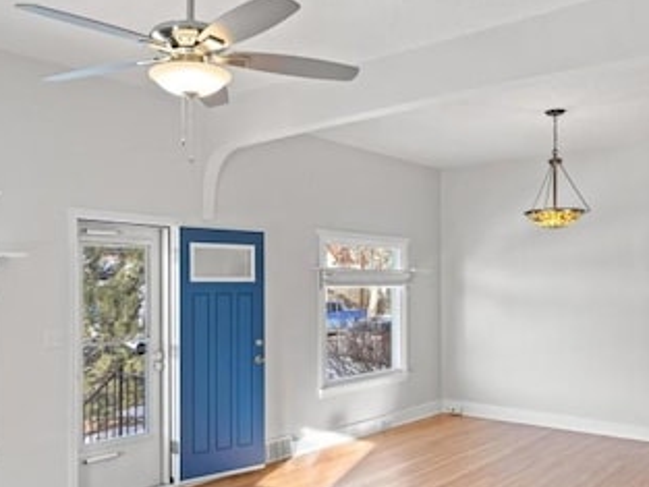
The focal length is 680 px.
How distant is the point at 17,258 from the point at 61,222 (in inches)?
16.0

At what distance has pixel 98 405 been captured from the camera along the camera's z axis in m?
4.66

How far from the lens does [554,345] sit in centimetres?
727

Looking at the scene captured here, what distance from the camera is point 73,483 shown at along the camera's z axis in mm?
4353

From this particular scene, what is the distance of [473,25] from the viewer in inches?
149

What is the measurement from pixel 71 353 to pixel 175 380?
927 mm

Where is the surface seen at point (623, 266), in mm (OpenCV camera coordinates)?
(2973, 238, 6872)

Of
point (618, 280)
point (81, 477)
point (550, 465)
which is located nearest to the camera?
point (81, 477)

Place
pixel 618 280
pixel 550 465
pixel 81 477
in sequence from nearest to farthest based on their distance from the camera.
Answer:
pixel 81 477 < pixel 550 465 < pixel 618 280

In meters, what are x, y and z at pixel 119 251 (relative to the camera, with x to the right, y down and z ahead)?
(-1.50, 0.07, 4.88)

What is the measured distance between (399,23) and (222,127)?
193 cm

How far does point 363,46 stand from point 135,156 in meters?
1.83

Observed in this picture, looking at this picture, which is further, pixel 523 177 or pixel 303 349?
pixel 523 177

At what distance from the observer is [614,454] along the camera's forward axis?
6.09 meters

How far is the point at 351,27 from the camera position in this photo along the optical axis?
3.78m

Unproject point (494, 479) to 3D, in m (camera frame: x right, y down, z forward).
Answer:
(1.34, 1.87, 5.33)

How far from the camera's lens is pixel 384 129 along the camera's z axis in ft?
19.9

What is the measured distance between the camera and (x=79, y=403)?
4.44m

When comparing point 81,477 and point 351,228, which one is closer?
point 81,477

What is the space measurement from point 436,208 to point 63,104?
482 cm

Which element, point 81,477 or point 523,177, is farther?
point 523,177

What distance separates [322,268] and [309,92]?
2.15m

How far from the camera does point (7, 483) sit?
4.00m
